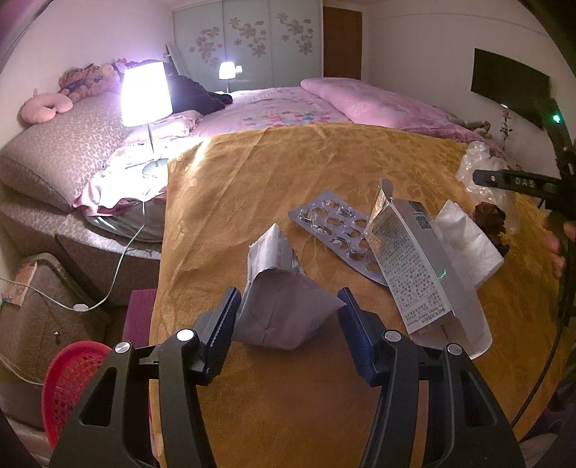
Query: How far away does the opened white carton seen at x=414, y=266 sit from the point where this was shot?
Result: Roughly 10.7 cm
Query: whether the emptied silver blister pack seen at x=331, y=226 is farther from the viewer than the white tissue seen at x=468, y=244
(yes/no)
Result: Yes
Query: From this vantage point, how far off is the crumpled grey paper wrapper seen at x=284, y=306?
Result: Roughly 9.8 cm
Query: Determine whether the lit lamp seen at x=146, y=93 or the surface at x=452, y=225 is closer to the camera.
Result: The surface at x=452, y=225
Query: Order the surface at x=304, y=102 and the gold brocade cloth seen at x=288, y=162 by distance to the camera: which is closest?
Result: The gold brocade cloth seen at x=288, y=162
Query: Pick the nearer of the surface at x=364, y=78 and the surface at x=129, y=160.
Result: The surface at x=129, y=160
